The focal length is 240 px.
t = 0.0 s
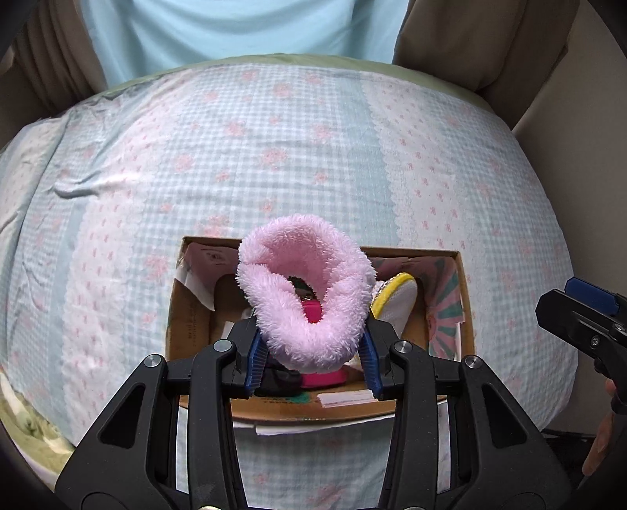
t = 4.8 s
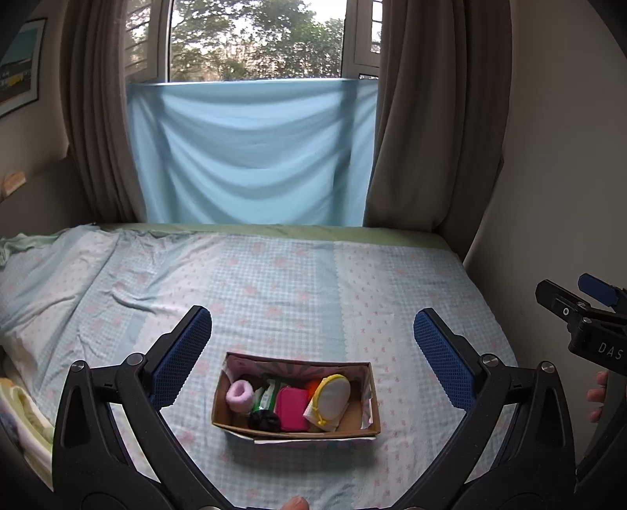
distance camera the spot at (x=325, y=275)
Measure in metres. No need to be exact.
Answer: 0.81
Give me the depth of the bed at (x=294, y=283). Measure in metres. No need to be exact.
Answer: 0.77
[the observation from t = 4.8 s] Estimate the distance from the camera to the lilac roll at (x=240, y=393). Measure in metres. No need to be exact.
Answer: 0.43
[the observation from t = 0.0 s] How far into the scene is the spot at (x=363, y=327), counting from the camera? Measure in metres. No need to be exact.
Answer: 0.09
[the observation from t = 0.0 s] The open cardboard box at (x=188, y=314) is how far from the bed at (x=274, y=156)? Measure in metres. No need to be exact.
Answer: 0.29
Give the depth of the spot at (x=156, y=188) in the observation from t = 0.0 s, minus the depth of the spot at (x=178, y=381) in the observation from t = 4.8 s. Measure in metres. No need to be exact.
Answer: 0.28
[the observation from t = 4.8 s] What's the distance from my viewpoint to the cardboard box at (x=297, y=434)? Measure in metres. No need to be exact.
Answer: 0.34
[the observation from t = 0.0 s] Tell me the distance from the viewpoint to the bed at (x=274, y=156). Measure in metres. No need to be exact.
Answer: 0.40
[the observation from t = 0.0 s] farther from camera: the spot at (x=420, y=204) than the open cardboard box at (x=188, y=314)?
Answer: Yes.
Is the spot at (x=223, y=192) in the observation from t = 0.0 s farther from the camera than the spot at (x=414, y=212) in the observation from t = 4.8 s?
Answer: No.
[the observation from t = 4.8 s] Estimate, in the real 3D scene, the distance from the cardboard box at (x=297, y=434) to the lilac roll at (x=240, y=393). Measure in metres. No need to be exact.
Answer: 0.16
